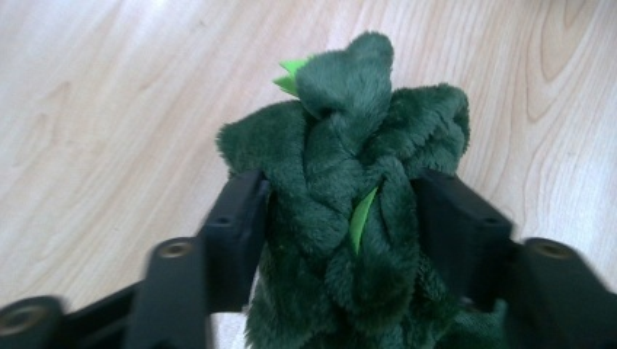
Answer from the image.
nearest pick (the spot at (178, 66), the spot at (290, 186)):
the spot at (290, 186)
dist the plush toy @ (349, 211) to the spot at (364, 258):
0.5 inches
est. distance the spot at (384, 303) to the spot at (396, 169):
1.4 inches
